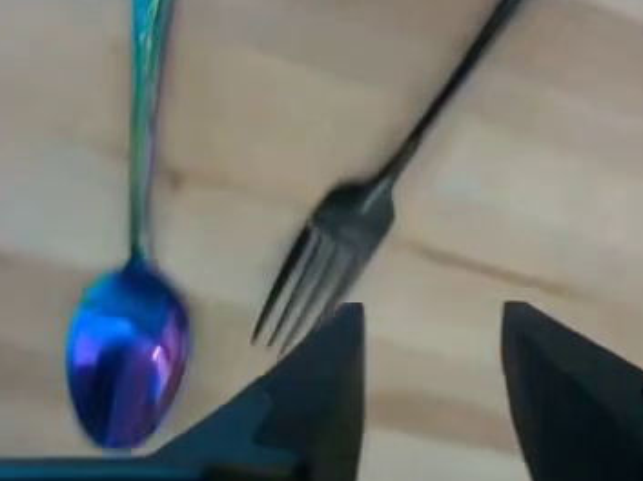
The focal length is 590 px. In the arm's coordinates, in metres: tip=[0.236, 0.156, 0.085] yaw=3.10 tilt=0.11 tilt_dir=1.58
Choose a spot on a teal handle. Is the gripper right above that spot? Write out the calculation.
Teal handle: pixel (148, 44)
Spot straight below the gripper: (422, 159)
Offset right in the image ≈ -0.082 m
Offset up in the image ≈ 0.037 m
Image right, in the arm's axes = (cos(yaw), sin(yaw)) = (cos(3.10), sin(3.10)) = (-0.999, 0.042)
Image up, in the arm's axes = (-sin(yaw), cos(yaw)) = (-0.042, -0.999)
Move = offset right × image right + offset up × image up = -0.082 × (-0.999, 0.042) + 0.037 × (-0.042, -0.999) = (0.080, -0.040) m
New position = tip + move = (0.236, 0.156) + (0.080, -0.040) = (0.316, 0.116) m
Length of the move = √(0.080² + (-0.040)²) = 0.089 m
Lined up (within 0.02 m)? 0.089 ≥ 0.02, so no
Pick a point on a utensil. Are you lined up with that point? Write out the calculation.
Utensil: pixel (347, 226)
Spot straight below the gripper: (422, 159)
Offset right in the image ≈ -0.025 m
Offset up in the image ≈ -0.024 m
Image right, in the arm's axes = (cos(yaw), sin(yaw)) = (cos(3.10), sin(3.10)) = (-0.999, 0.042)
Image up, in the arm's axes = (-sin(yaw), cos(yaw)) = (-0.042, -0.999)
Move = offset right × image right + offset up × image up = -0.025 × (-0.999, 0.042) + (-0.024) × (-0.042, -0.999) = (0.026, 0.023) m
New position = tip + move = (0.236, 0.156) + (0.026, 0.023) = (0.262, 0.179) m
Length of the move = √(0.026² + 0.023²) = 0.035 m
Lined up (within 0.02 m)? 0.035 ≥ 0.02, so no
